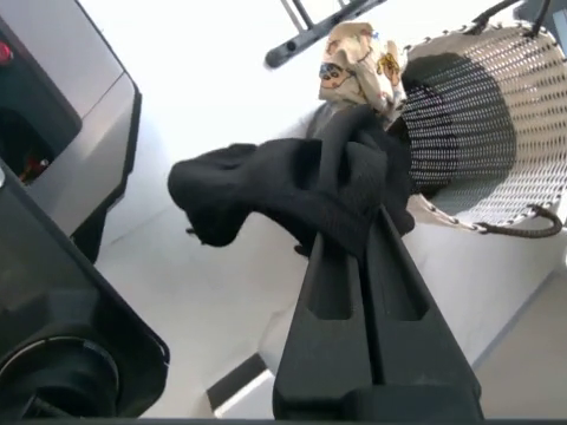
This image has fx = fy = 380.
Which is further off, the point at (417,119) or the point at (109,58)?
The point at (417,119)
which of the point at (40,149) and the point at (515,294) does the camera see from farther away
The point at (515,294)
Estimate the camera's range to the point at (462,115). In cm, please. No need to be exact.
About 87 centimetres
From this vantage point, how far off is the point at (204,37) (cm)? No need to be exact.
About 85 centimetres
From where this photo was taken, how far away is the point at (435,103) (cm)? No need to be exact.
About 90 centimetres
